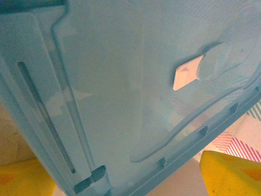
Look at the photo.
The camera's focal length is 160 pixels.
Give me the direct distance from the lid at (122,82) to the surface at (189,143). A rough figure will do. 158 mm
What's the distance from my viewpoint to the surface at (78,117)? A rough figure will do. 78 mm
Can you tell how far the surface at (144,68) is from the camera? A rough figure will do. 88 mm
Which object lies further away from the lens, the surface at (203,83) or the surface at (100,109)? The surface at (203,83)
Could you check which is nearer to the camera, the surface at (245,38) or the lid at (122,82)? The lid at (122,82)
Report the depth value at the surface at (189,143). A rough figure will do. 202 mm
